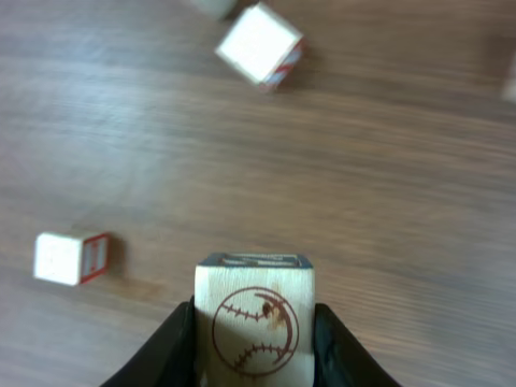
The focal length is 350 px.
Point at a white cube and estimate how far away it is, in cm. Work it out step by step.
Pixel: (260, 47)
Edge pixels: (242, 73), (283, 19)
Apparent size = √((283 − 242)² + (73 − 19)²) = 68 px
Actual size ≈ 3.5 cm
Distance from the camera = focal length × actual size / apparent size = 350 × 3.5 / 68 = 18.0 cm
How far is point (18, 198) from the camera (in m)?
0.250
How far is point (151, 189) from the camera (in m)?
0.232
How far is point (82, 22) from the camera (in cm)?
23.1
